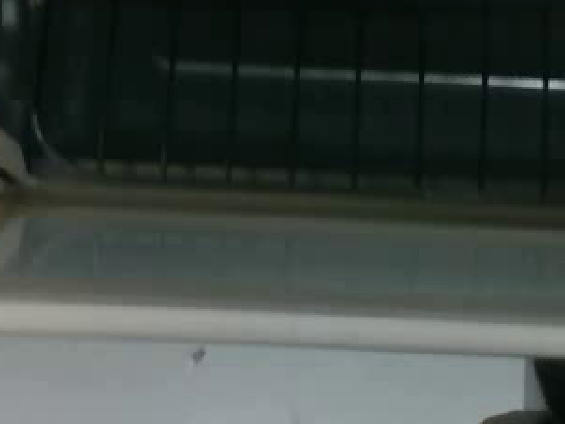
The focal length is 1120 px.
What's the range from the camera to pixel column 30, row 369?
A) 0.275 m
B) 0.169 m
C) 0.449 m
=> C
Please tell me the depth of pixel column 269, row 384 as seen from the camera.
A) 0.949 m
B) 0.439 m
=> B
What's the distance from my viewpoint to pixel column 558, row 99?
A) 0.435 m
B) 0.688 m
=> A
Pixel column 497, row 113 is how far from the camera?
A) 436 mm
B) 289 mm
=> A
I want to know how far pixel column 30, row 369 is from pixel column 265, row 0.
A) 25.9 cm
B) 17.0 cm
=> B
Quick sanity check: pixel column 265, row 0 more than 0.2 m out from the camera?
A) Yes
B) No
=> A
